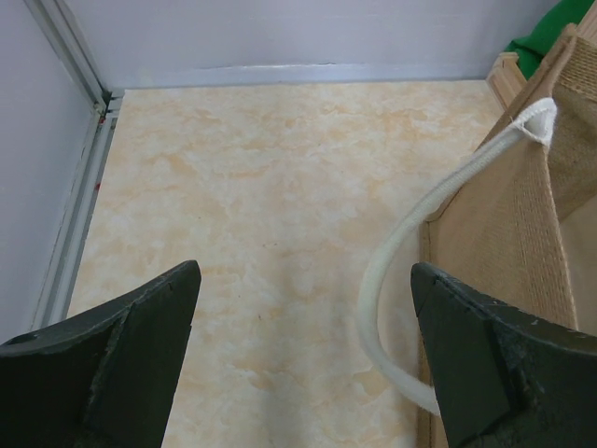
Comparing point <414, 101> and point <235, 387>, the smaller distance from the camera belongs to point <235, 387>.
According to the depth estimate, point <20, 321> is 41.9 centimetres from the camera.
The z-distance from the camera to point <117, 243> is 44.1 centimetres.
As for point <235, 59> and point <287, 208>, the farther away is point <235, 59>.
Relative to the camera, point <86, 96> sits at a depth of 58.6 centimetres.
